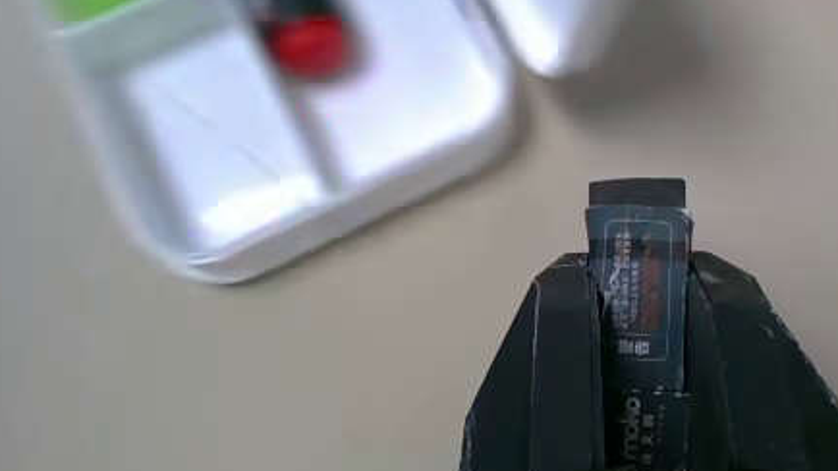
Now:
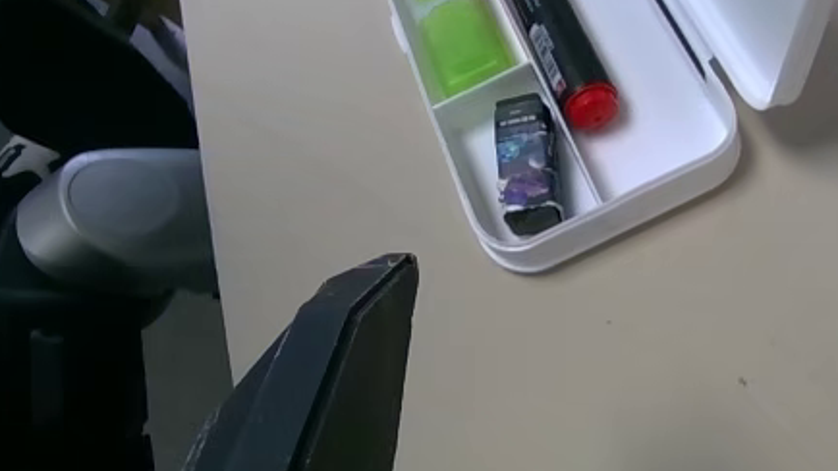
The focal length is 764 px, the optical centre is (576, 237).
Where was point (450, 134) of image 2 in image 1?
[92, 72]
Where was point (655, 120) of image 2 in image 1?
[403, 67]
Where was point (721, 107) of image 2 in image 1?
[490, 58]
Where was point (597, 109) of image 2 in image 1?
[322, 51]
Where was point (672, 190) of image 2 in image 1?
[426, 172]
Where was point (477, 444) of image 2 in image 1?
out of view
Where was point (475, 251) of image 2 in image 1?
[145, 252]
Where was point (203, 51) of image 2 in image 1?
out of view
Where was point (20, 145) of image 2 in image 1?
out of view
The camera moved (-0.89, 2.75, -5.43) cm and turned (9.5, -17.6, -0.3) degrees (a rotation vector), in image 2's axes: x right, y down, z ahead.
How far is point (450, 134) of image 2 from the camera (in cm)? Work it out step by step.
Same point in image 1: (92, 72)
Lens distortion: small
With the camera's turn undone = (92, 72) rotated by (-9.5, 17.6, 0.3) degrees = (381, 213)
Shift in y = 213 − 134 = 79 px
Pixels from centre = 213 − 237 = -24 px
Depth = (focal length × move down − pixels from centre × move ahead) ÷ shift = (764 × 2.75 − (-24) × (-5.43)) ÷ 79 = (2101 − 130.32) ÷ 79 = 1970.68 ÷ 79 = 24.9 cm
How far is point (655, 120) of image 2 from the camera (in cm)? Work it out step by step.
Same point in image 1: (403, 67)
Lens distortion: small
With the camera's turn undone = (403, 67) rotated by (-9.5, 17.6, 0.3) degrees = (643, 199)
Shift in y = 199 − 120 = 79 px
Pixels from centre = 199 − 237 = -38 px
Depth = (focal length × move down − pixels from centre × move ahead) ÷ shift = (764 × 2.75 − (-38) × (-5.43)) ÷ 79 = (2101 − 206.34) ÷ 79 = 1894.66 ÷ 79 = 24.0 cm
